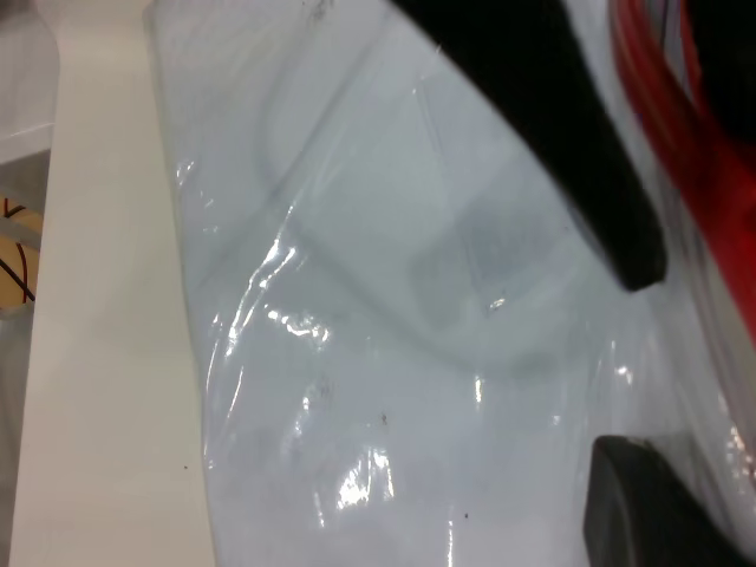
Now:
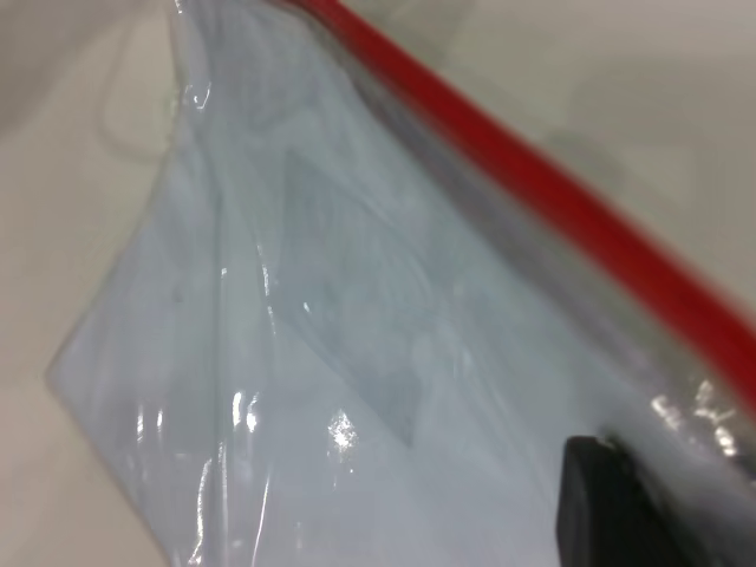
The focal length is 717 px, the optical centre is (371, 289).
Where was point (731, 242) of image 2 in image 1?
out of view
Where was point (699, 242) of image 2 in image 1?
out of view
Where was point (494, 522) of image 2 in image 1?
out of view
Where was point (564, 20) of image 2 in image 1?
out of view
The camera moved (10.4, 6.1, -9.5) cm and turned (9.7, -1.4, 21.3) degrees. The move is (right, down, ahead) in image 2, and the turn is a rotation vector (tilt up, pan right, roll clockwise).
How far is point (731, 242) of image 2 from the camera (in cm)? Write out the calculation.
Match in image 1: out of view, so can't triangulate
Estimated depth ≈ 20.8 cm
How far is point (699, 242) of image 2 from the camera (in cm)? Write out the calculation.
Match in image 1: out of view, so can't triangulate
Estimated depth ≈ 21.3 cm
